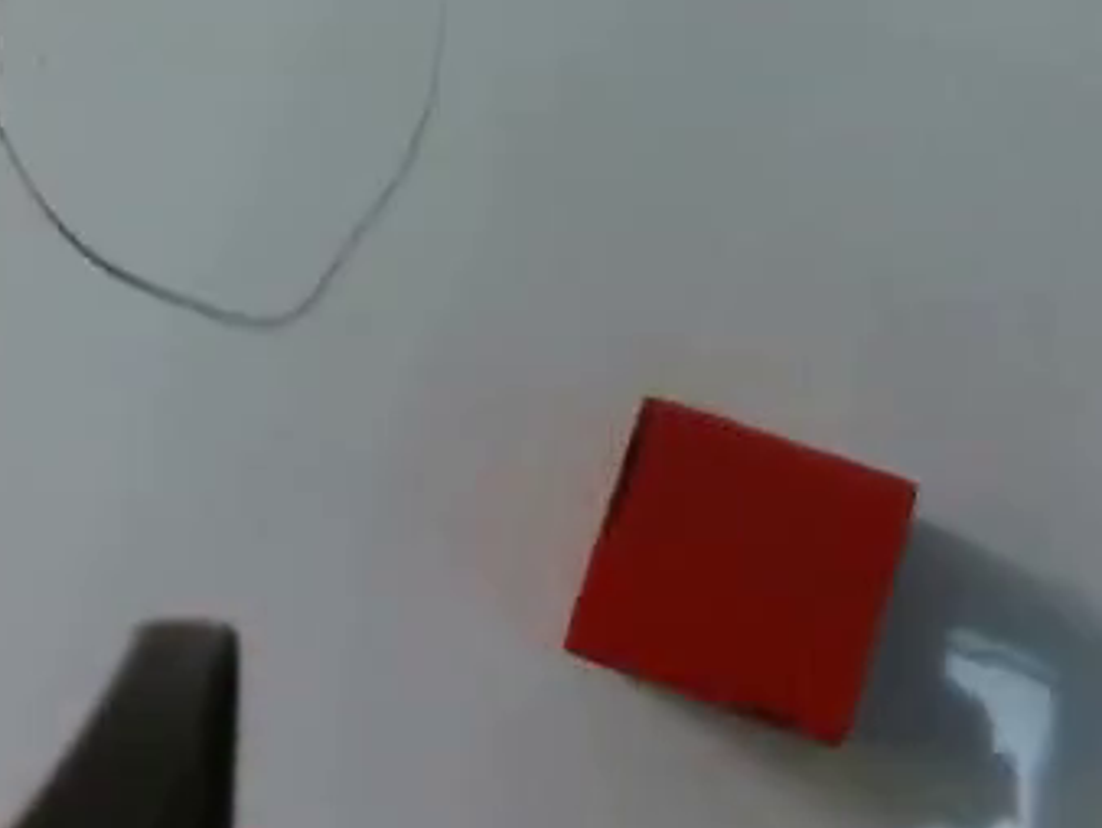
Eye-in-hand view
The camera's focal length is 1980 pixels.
To grasp the red cube at pixel (744, 568), what opening width is needed? In inches, please. Leave out the unit.
1.9

depth of the red cube at pixel (744, 568)
In inches, please. Leave out the unit.
13.4

